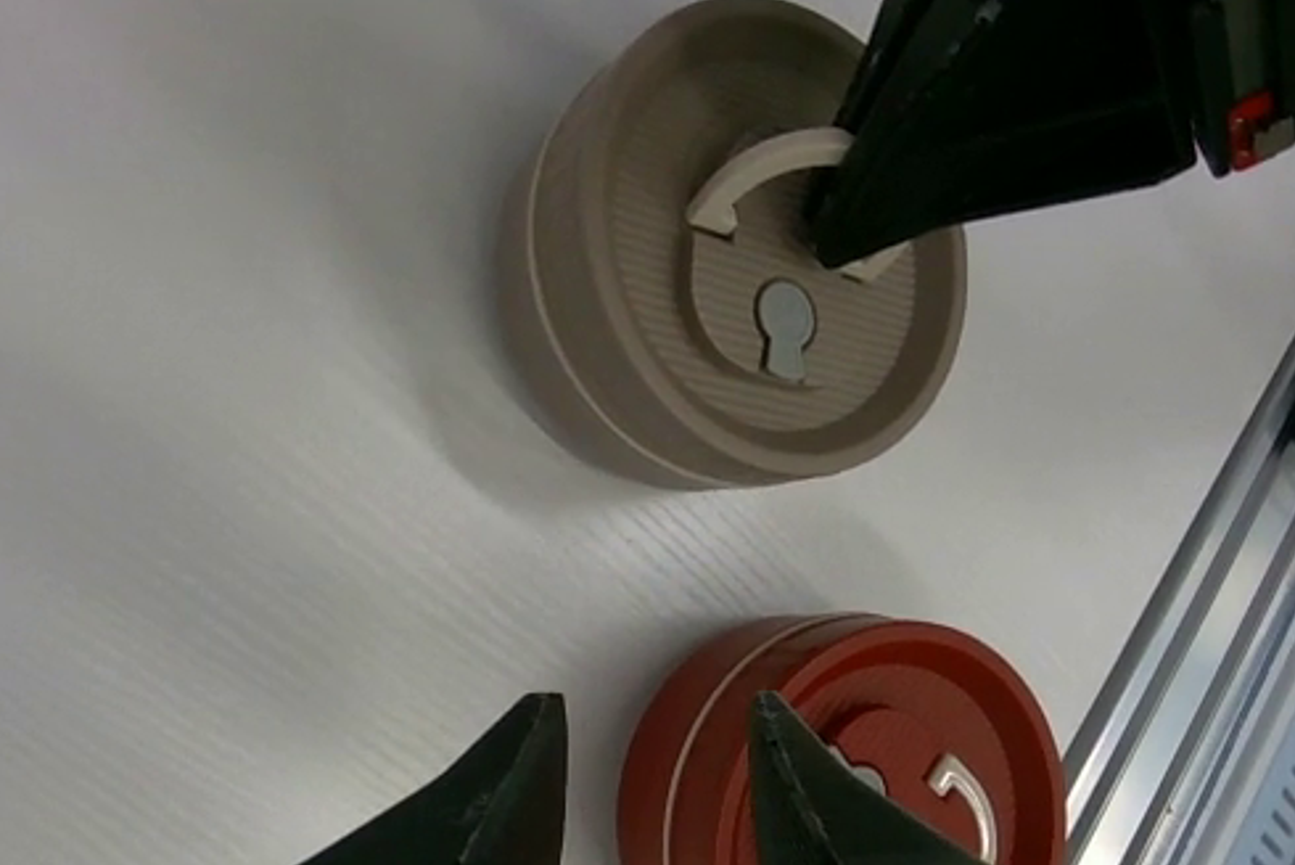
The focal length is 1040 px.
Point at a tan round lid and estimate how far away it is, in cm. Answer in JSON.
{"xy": [691, 347], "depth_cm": 23.0}
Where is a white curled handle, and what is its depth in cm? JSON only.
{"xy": [802, 149], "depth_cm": 22.1}
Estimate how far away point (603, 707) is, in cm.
29.5
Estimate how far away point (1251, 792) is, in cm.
42.2
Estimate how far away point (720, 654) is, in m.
0.285
